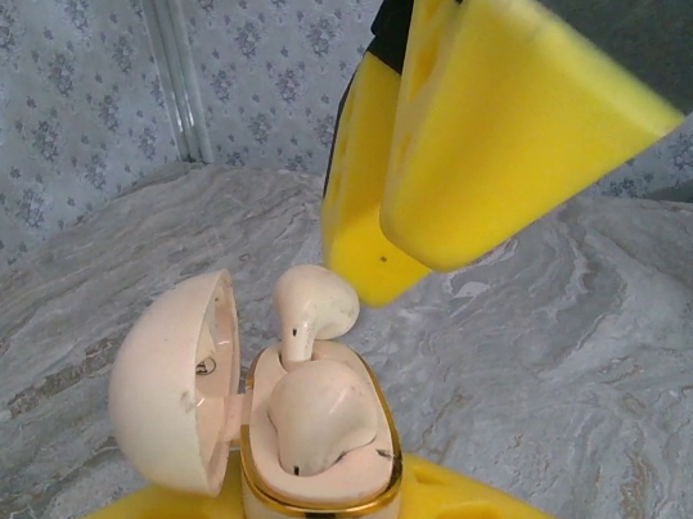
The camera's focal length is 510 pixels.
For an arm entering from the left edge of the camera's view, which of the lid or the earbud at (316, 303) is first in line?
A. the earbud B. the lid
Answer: B
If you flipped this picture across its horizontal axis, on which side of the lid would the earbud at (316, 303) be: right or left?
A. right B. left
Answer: A
